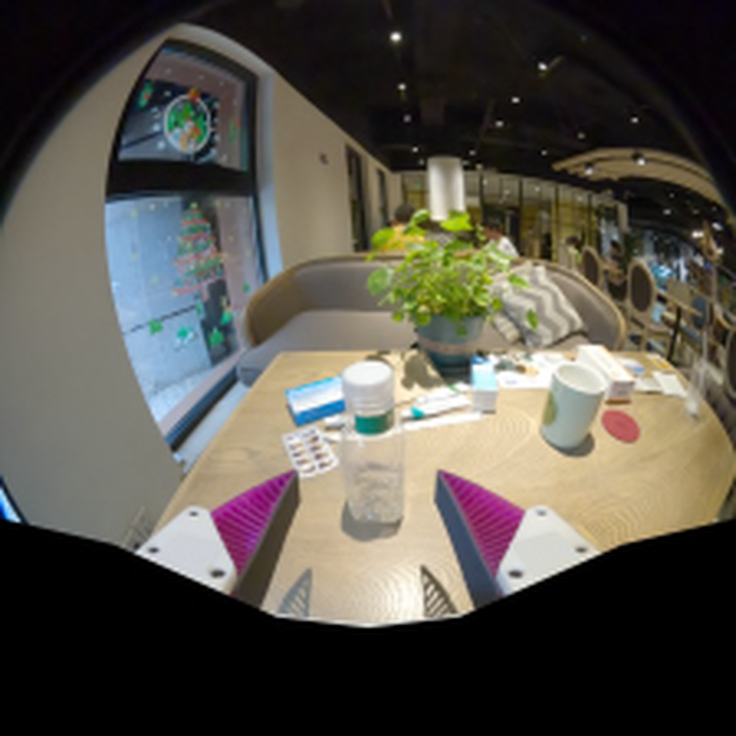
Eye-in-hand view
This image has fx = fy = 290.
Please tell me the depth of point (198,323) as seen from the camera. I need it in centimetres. 112.5 cm
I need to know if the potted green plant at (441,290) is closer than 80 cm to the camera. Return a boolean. True
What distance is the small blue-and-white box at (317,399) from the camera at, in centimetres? 43.3 cm
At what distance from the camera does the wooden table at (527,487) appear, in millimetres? 277 mm
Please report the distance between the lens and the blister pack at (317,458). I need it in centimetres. 35.7 cm
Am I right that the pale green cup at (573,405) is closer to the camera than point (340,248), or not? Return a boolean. True
